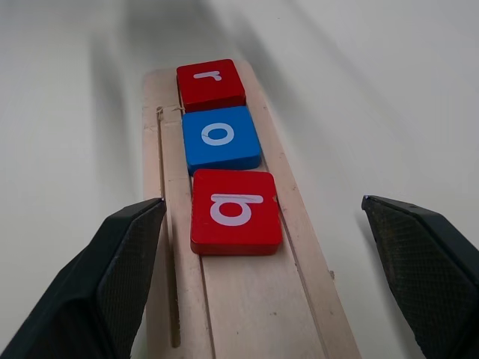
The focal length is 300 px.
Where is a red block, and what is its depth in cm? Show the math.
Pixel: (210, 85)
Edge pixels: (179, 90), (240, 81)
Apparent size = √((240 − 179)² + (90 − 81)²) = 62 px
Physical size ≈ 2.8 cm
Depth = focal length × physical size / apparent size = 300 × 2.8 / 62 = 13.5 cm
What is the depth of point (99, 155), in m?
0.140
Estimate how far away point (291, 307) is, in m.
0.089
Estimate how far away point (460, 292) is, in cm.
5.9
